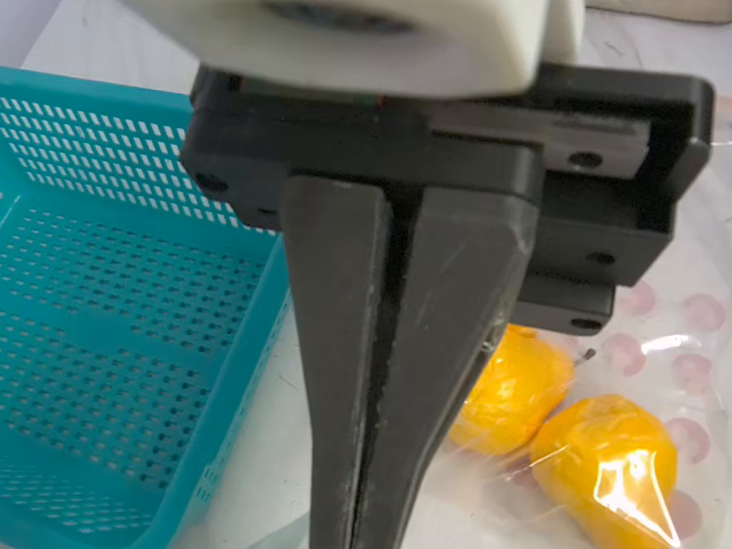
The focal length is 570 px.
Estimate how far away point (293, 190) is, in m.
0.109
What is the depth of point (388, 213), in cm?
10.9
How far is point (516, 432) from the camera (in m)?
0.308
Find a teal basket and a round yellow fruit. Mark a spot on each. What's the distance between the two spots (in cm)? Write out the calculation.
Teal basket: pixel (2, 323), depth ≈ 45.2 cm
Round yellow fruit: pixel (605, 450), depth ≈ 27.8 cm
Offset across the image ≈ 40.5 cm
Depth offset = 45.2 - 27.8 = 17.4 cm
Total distance = √(offset across the image² + depth offset²) = √(40.5² + 17.4²) = 44.1 cm
